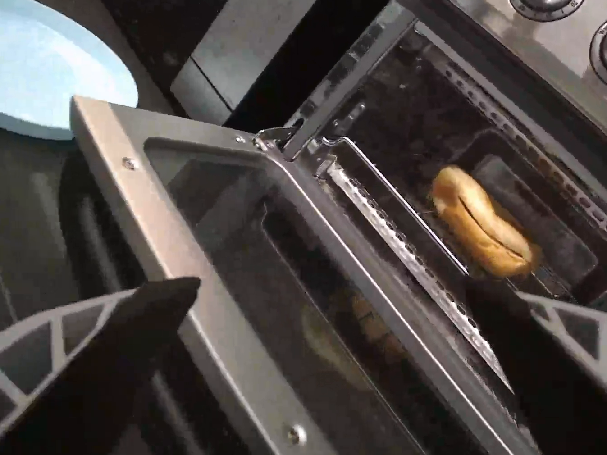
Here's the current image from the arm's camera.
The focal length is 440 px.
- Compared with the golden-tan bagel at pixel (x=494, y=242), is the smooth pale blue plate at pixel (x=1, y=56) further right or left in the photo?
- left
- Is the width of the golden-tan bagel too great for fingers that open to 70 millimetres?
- nope
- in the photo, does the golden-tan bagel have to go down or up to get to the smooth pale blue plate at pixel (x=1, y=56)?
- up
